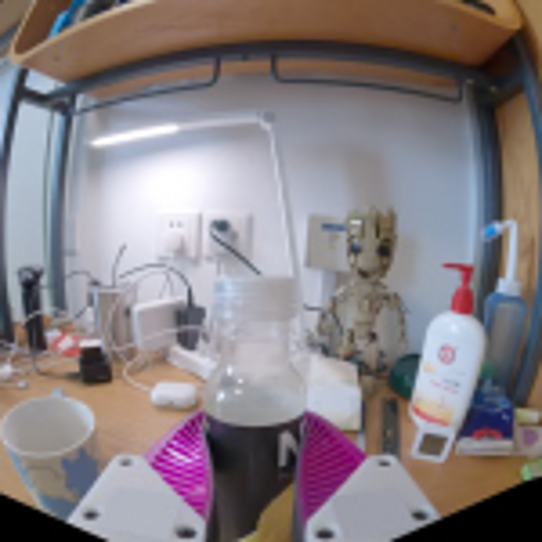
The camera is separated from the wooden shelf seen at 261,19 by 0.327 m.
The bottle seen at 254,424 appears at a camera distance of 0.104 m.
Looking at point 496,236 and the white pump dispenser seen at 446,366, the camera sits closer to the white pump dispenser seen at 446,366.
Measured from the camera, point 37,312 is 0.428 m away.
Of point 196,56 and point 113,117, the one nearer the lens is point 196,56.
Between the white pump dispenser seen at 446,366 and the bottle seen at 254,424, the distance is 0.280 m.
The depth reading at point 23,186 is 0.608 m.
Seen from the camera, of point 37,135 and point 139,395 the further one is point 37,135.
